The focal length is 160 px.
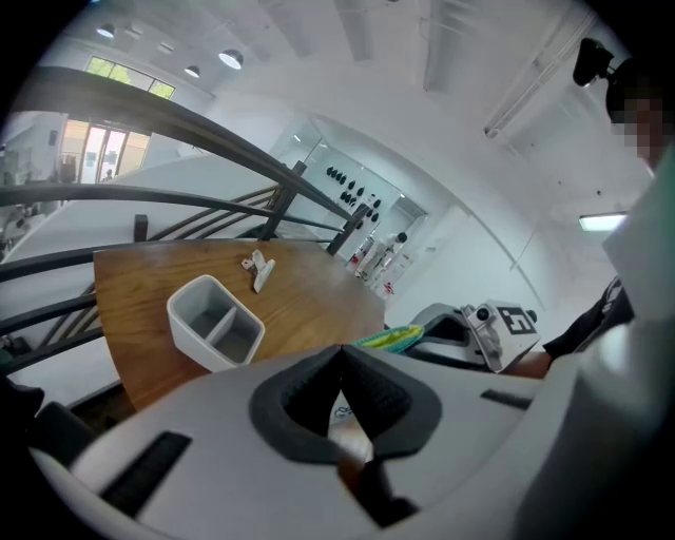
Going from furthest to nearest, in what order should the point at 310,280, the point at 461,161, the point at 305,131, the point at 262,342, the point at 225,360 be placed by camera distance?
the point at 305,131, the point at 461,161, the point at 310,280, the point at 262,342, the point at 225,360

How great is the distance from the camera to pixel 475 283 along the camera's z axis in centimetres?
188.6

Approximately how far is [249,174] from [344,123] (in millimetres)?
1675

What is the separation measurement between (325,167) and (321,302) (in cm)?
473.1

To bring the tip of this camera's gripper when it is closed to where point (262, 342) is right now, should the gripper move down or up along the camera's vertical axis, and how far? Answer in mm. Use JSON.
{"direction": "down", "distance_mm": 93}

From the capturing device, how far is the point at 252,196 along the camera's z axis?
7.051 ft

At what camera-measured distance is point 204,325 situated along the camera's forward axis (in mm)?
210

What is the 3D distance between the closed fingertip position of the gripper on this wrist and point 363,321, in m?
0.501

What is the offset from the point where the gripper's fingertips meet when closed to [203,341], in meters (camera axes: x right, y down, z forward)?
(-0.170, 0.036, 0.036)

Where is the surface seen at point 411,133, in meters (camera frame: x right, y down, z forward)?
(1.078, -1.966, 1.786)

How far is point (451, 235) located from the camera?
6.660 ft

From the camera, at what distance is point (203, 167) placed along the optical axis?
1.278 m

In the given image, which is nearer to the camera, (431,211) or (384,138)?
(384,138)

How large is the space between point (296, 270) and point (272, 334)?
307 millimetres

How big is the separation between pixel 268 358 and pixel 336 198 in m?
4.453

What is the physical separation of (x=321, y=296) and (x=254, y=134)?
166.52 inches

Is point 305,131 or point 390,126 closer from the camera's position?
point 390,126

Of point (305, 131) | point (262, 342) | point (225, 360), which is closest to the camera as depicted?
point (225, 360)

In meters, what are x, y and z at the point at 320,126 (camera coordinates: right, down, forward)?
(-0.449, -3.511, 3.146)

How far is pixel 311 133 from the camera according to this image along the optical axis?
343.7cm

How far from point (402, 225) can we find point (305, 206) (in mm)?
3078

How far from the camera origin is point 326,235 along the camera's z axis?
431.3 centimetres

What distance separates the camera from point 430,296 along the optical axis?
2.110 m

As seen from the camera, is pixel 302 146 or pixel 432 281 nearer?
pixel 432 281

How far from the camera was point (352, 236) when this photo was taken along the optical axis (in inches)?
165.33

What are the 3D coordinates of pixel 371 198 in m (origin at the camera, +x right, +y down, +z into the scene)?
(0.499, -1.021, 2.223)

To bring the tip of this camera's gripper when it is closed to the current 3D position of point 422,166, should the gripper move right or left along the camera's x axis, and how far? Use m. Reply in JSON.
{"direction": "right", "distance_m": 1.167}
